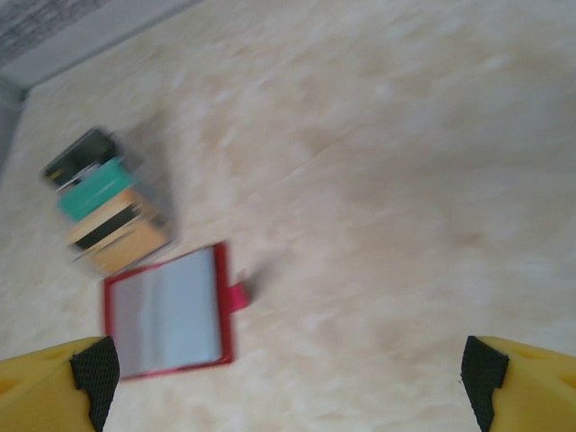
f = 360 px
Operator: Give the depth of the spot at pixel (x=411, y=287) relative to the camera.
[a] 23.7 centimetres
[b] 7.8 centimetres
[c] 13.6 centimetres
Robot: [a] 23.7 centimetres
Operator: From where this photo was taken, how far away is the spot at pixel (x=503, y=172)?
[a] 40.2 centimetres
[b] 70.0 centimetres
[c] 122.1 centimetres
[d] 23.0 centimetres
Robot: [d] 23.0 centimetres
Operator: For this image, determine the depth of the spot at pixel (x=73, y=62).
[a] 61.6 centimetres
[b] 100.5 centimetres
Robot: [a] 61.6 centimetres
